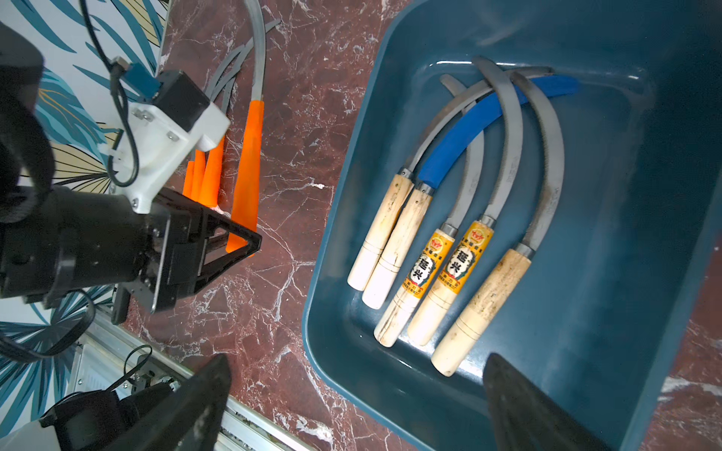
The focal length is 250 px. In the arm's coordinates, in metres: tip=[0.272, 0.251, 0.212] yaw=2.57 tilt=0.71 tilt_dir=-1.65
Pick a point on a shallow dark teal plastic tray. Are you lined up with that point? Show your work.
Shallow dark teal plastic tray: pixel (587, 326)
Where the gripper would land if it went straight down: (420, 301)
Offset right in the image ≈ 0.138 m
Offset up in the image ≈ -0.012 m
Image right, in the arm's axes = (cos(yaw), sin(yaw)) = (cos(2.57), sin(2.57)) = (-0.841, 0.541)
Image up, in the arm's axes = (-sin(yaw), cos(yaw)) = (-0.541, -0.841)
Move = offset right · image right + offset up · image up = 0.138 · (-0.841, 0.541) + (-0.012) · (-0.541, -0.841) = (-0.110, 0.085) m
New position = tip + move = (0.272, 0.251) + (-0.110, 0.085) = (0.162, 0.336) m
Length of the move = √((-0.110)² + 0.085²) = 0.139 m
Lined up (within 0.02 m)? 0.139 ≥ 0.02, so no
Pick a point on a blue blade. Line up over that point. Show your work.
Blue blade: pixel (557, 85)
Where the gripper would land if it went straight down: (420, 301)
Offset right in the image ≈ 0.132 m
Offset up in the image ≈ 0.193 m
Image right, in the arm's axes = (cos(yaw), sin(yaw)) = (cos(2.57), sin(2.57)) = (-0.841, 0.541)
Image up, in the arm's axes = (-sin(yaw), cos(yaw)) = (-0.541, -0.841)
Move = offset right · image right + offset up · image up = 0.132 · (-0.841, 0.541) + 0.193 · (-0.541, -0.841) = (-0.215, -0.091) m
New position = tip + move = (0.272, 0.251) + (-0.215, -0.091) = (0.057, 0.160) m
Length of the move = √((-0.215)² + (-0.091)²) = 0.233 m
Lined up already (within 0.02 m)? 0.233 ≥ 0.02, so no
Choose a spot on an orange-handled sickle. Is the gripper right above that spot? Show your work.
Orange-handled sickle: pixel (244, 213)
Where the gripper would land if it went straight down: (420, 301)
Offset right in the image ≈ -0.154 m
Offset up in the image ≈ 0.079 m
Image right, in the arm's axes = (cos(yaw), sin(yaw)) = (cos(2.57), sin(2.57)) = (-0.841, 0.541)
Image up, in the arm's axes = (-sin(yaw), cos(yaw)) = (-0.541, -0.841)
Move = offset right · image right + offset up · image up = -0.154 · (-0.841, 0.541) + 0.079 · (-0.541, -0.841) = (0.087, -0.150) m
New position = tip + move = (0.272, 0.251) + (0.087, -0.150) = (0.359, 0.101) m
Length of the move = √(0.087² + (-0.150)²) = 0.173 m
Lined up (within 0.02 m)? 0.173 ≥ 0.02, so no
